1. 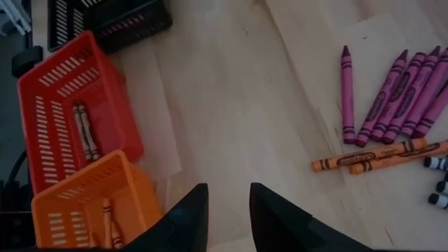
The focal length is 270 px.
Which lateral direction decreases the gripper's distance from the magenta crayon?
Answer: right
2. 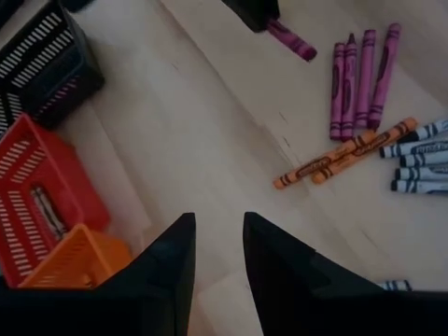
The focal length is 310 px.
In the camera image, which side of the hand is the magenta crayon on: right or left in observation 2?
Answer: right
